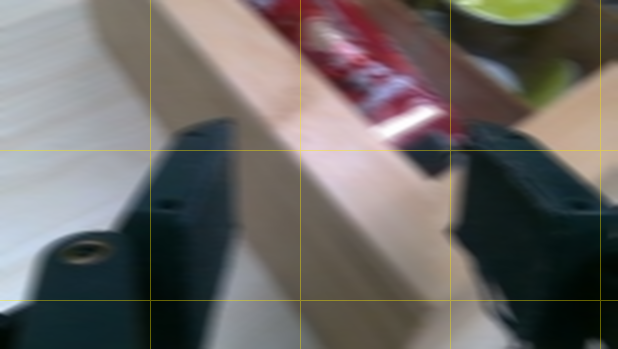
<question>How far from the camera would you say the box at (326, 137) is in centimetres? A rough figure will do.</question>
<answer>14 centimeters</answer>
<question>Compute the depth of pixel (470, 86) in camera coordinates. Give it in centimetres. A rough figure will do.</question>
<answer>18 centimeters</answer>
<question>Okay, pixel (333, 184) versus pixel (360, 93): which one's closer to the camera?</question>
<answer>Pixel (333, 184)</answer>
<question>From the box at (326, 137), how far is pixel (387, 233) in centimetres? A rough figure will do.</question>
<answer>3 centimeters</answer>
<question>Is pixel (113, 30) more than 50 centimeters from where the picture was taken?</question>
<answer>No</answer>
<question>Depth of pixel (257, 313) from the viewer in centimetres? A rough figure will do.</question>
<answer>20 centimeters</answer>
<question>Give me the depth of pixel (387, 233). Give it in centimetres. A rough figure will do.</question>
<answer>13 centimeters</answer>
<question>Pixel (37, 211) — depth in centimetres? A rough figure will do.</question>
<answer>22 centimeters</answer>
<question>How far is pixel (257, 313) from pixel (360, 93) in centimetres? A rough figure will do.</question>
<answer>9 centimeters</answer>
